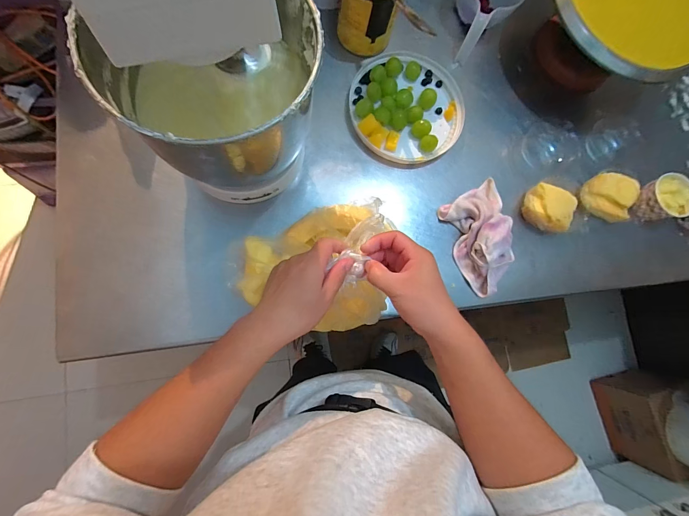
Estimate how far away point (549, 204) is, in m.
0.53
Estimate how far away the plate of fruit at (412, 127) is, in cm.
54.6
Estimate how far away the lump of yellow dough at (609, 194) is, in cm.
56.5
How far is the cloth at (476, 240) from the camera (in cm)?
52.2
